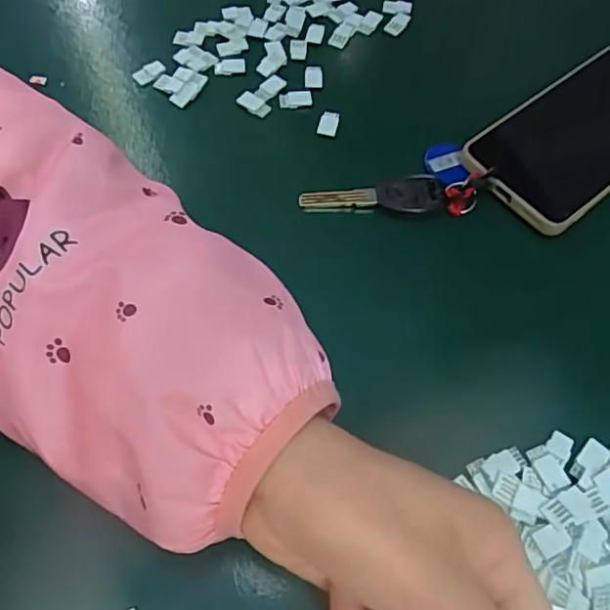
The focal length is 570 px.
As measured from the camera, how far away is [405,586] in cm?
17.0

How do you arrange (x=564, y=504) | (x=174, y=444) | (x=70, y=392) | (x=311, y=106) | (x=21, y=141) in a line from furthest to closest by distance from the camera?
(x=311, y=106), (x=564, y=504), (x=21, y=141), (x=70, y=392), (x=174, y=444)

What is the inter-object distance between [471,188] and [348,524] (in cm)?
22.5

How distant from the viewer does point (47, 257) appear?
0.672 ft

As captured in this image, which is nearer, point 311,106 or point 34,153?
point 34,153

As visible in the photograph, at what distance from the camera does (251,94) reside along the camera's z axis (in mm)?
371

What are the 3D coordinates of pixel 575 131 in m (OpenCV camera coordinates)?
(0.250, -0.160, 0.525)

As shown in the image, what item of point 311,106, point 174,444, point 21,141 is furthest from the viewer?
point 311,106

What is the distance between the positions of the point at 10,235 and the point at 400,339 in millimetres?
480

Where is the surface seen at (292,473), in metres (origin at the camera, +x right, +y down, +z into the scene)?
(-0.004, 0.053, 0.180)

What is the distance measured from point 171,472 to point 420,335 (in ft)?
1.607

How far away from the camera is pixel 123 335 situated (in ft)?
0.618

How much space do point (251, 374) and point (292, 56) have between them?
29.8cm

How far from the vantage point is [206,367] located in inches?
7.21

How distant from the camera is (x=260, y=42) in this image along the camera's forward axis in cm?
40.0

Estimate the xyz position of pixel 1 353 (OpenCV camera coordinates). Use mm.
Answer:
(-112, 18, 209)

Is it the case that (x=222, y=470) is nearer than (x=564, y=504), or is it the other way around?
(x=222, y=470)

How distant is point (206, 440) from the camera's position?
180 mm

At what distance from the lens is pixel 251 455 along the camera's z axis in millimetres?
186

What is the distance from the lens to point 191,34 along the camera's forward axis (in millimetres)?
400

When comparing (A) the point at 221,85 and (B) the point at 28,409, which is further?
(A) the point at 221,85

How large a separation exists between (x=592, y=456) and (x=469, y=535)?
119mm

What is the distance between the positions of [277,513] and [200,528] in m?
0.030
